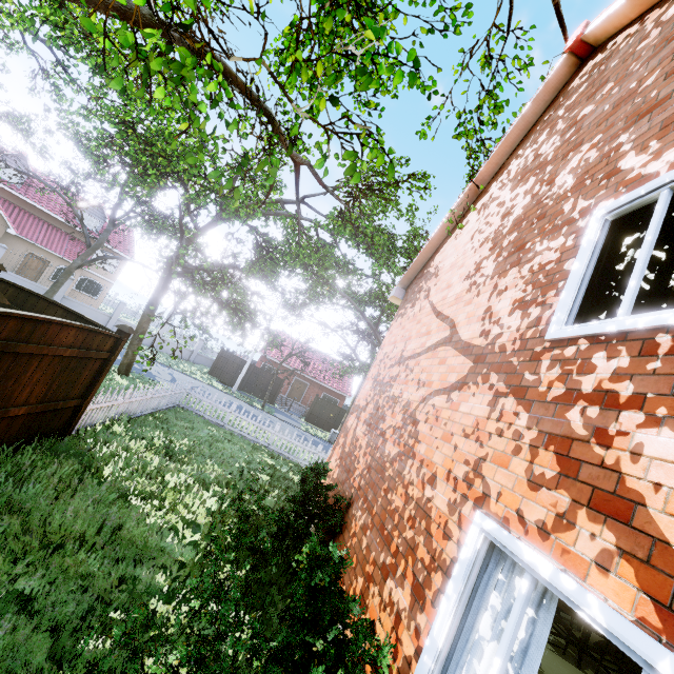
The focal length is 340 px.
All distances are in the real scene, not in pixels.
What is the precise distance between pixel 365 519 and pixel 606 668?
238 inches

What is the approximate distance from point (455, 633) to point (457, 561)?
0.48m

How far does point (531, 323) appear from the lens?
11.1 feet

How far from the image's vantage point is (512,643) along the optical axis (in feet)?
6.82

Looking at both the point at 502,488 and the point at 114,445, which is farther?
the point at 114,445

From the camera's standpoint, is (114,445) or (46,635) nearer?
(46,635)

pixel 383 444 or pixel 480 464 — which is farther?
pixel 383 444

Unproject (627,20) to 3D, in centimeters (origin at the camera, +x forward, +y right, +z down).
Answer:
(450, 388, -423)

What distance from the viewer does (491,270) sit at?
16.2 feet

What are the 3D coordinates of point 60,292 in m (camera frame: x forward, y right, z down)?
(23.23, -19.06, -3.09)

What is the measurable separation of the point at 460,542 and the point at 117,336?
6.94m

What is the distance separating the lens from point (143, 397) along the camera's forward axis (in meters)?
9.73

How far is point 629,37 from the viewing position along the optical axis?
4363 millimetres

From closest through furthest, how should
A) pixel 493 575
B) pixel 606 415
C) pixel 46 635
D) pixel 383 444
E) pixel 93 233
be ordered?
pixel 606 415, pixel 493 575, pixel 46 635, pixel 383 444, pixel 93 233

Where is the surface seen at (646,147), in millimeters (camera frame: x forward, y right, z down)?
(3041, 2789, -1706)

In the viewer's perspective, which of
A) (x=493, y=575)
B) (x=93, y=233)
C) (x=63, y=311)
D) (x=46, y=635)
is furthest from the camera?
(x=93, y=233)

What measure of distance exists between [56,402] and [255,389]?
77.0 ft

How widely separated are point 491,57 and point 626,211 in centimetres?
622

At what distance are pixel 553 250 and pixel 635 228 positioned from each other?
2.53 ft

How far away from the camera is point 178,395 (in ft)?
43.0

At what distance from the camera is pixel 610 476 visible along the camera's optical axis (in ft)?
6.45

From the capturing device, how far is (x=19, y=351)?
459 centimetres

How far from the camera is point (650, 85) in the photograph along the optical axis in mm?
3430
